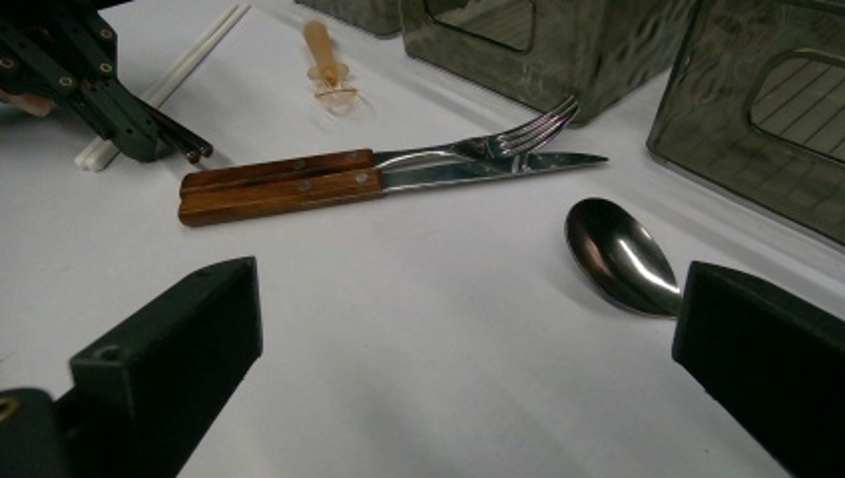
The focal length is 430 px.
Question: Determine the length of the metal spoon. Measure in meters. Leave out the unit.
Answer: 0.050

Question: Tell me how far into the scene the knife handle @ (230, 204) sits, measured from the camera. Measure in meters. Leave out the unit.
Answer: 0.205

